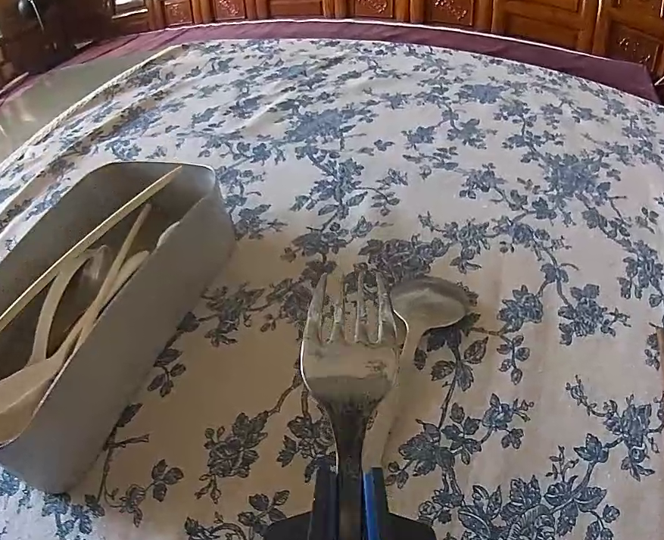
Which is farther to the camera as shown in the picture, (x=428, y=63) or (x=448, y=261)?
(x=428, y=63)

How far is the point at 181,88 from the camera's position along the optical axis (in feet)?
1.872

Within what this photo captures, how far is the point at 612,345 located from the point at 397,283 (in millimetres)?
131

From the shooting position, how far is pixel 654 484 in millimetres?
168

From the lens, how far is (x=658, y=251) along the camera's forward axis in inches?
11.24

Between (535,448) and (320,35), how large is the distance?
111.0 cm

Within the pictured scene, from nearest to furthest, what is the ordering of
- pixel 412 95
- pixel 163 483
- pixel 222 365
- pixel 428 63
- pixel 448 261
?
pixel 163 483, pixel 222 365, pixel 448 261, pixel 412 95, pixel 428 63

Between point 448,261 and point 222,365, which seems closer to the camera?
point 222,365

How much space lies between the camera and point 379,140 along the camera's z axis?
40.2 centimetres

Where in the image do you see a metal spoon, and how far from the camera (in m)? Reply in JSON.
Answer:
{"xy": [431, 304], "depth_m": 0.258}

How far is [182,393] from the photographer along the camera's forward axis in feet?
0.755

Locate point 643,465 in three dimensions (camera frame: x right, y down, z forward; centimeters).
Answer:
(15.3, 8.7, 17.6)

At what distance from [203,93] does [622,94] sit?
537mm

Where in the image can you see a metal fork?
(349,373)

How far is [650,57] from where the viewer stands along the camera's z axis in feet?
2.959

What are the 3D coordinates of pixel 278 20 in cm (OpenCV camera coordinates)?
(-15.9, -74.9, 124.0)

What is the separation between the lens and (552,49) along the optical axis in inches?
38.22

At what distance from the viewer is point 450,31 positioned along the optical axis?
1.056m

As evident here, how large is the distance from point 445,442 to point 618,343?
4.90 inches
